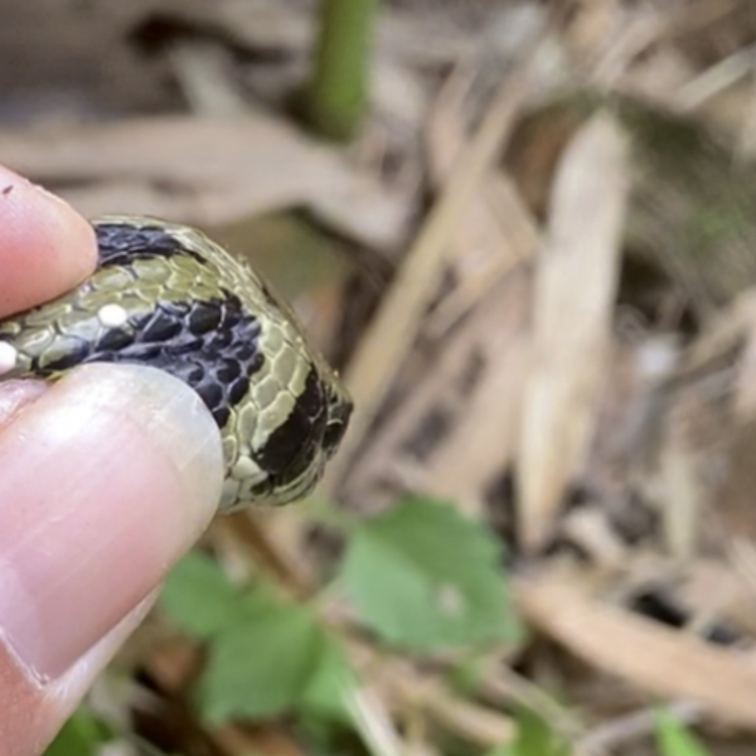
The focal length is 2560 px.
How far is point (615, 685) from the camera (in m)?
0.397
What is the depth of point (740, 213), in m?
0.462
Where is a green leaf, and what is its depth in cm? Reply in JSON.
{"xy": [430, 579], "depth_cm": 36.8}
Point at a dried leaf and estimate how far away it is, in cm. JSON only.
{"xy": [572, 322], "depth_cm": 44.0}
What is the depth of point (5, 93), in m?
0.472
